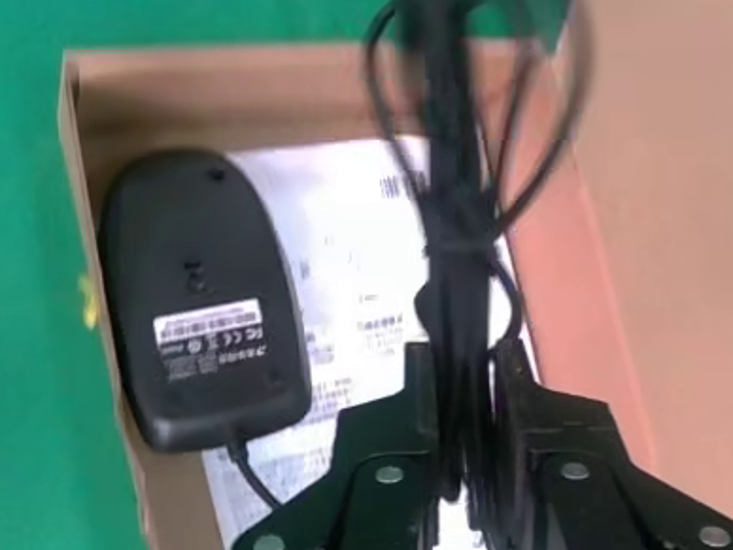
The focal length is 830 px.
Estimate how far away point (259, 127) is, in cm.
31.0
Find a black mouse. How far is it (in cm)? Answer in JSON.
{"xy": [201, 301], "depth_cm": 26.5}
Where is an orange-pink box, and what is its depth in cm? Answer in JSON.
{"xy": [233, 70], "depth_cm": 27.6}
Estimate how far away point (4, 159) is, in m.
0.282
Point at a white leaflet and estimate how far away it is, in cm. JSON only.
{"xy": [367, 256], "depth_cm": 33.3}
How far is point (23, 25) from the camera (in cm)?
29.2
